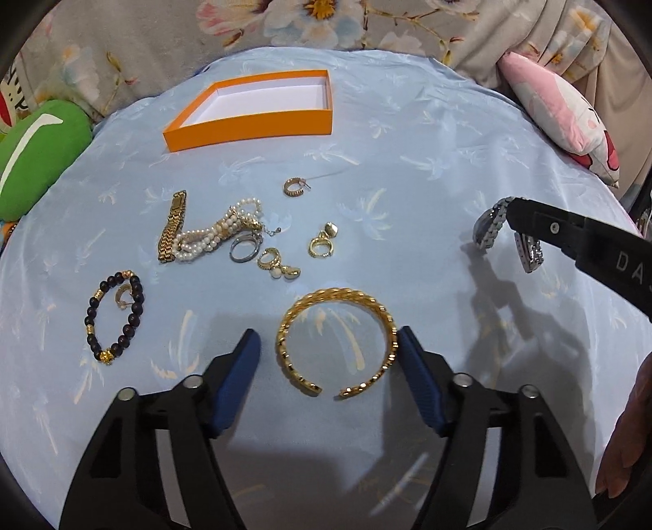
Between the spot at pixel (409, 104) and the spot at pixel (231, 389), the one lying at greater depth is the spot at pixel (409, 104).
Between the spot at pixel (300, 229) and the spot at pixel (343, 89), the one lying at greater depth is the spot at pixel (343, 89).
The range from the camera to the spot at pixel (276, 431) is 97 mm.
The distance from the camera to the spot at pixel (428, 444) is 91 mm.
The distance from the spot at pixel (300, 229) to the spot at pixel (231, 389) is 114 mm.
The vector from the spot at pixel (409, 104) to the spot at pixel (428, 444) has a length of 417 mm.
The z-distance from the camera to the spot at pixel (155, 381) is 105 mm.
